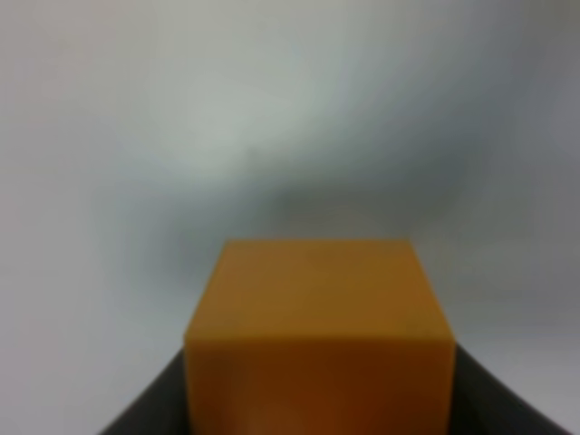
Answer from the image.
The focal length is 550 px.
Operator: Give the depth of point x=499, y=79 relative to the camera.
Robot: 130 mm
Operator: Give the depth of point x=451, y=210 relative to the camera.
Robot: 141 mm
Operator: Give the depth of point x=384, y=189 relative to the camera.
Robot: 142 mm
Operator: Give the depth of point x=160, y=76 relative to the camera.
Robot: 138 mm
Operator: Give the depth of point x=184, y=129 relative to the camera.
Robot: 141 mm
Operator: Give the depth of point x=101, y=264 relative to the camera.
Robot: 156 mm
